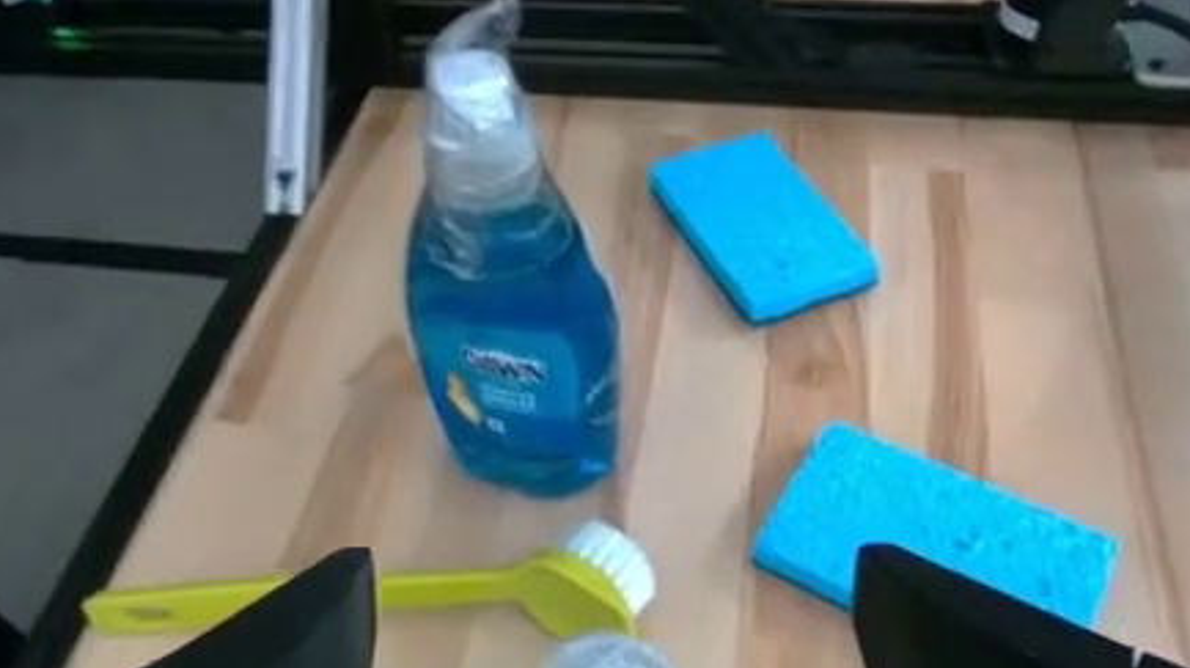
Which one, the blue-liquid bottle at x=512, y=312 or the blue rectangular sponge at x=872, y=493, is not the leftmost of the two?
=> The blue rectangular sponge
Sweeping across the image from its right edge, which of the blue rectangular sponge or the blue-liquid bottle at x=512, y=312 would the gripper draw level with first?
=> The blue rectangular sponge
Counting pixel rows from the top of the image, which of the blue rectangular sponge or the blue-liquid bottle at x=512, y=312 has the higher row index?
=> The blue rectangular sponge
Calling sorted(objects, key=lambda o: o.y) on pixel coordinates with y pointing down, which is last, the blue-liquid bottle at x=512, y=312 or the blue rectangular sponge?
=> The blue rectangular sponge
